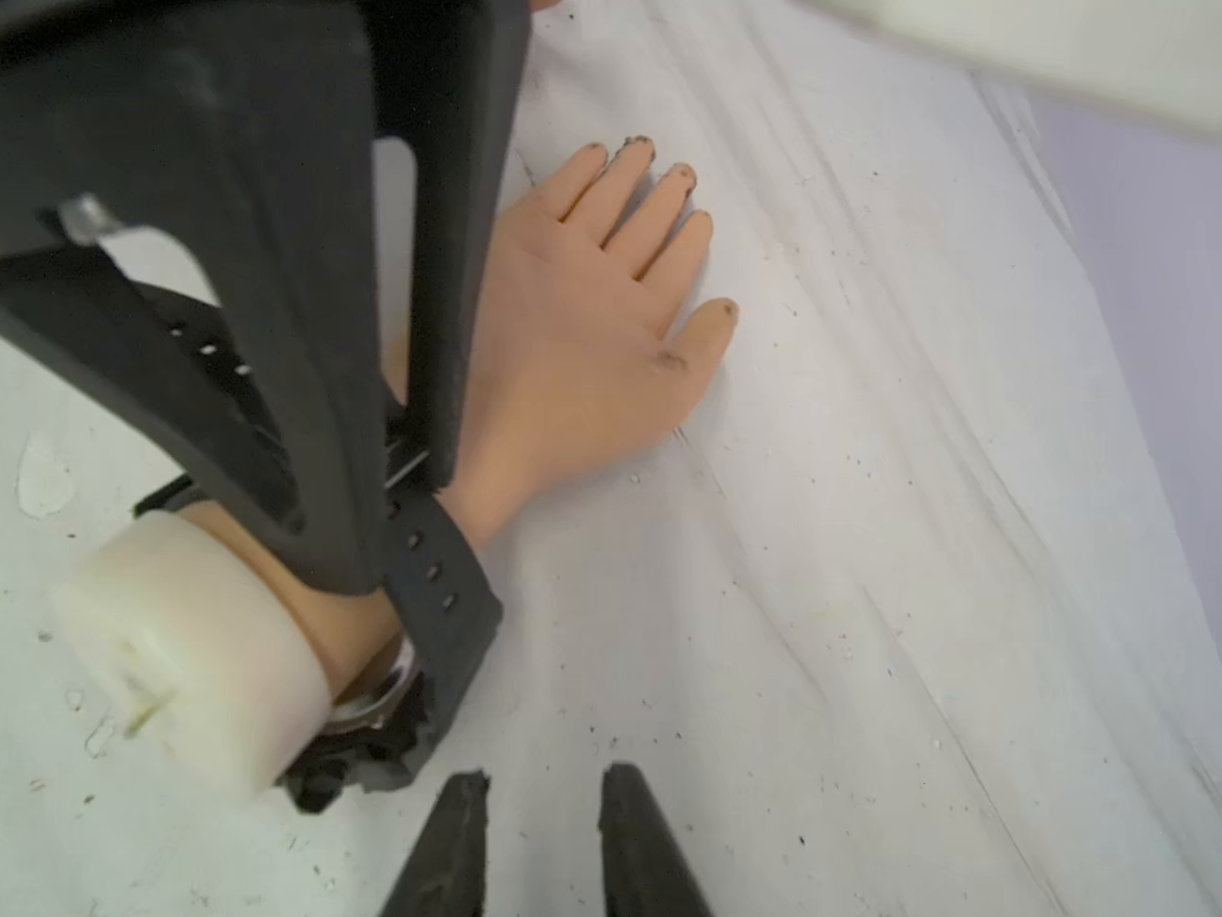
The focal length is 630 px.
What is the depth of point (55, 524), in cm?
15.0
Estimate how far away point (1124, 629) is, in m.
0.344
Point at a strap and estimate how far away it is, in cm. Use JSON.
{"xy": [440, 574], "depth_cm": 11.7}
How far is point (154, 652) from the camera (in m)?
0.093
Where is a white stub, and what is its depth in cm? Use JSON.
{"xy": [195, 644], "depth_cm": 9.4}
